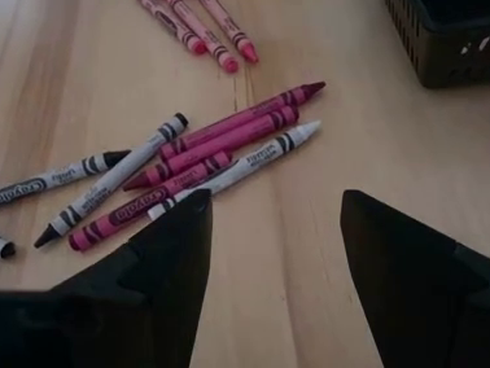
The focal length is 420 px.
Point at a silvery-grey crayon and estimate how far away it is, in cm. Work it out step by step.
Position in the image: (281, 145)
Endpoints: (152, 218), (319, 124)
Size in pixels = √((319 − 152)² + (218 − 124)²) = 192 px
Actual size ≈ 8.9 cm
Depth = focal length × actual size / size in pixels = 420 × 8.9 / 192 = 19.5 cm
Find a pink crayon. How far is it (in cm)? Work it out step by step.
Position in the image: (114, 220)
Endpoints: (72, 246), (230, 154)
Size in pixels = √((230 − 72)² + (246 − 154)²) = 183 px
Actual size ≈ 8.1 cm
Depth = focal length × actual size / size in pixels = 420 × 8.1 / 183 = 18.6 cm
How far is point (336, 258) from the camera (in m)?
0.170
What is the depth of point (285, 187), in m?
0.192
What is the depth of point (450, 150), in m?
0.191
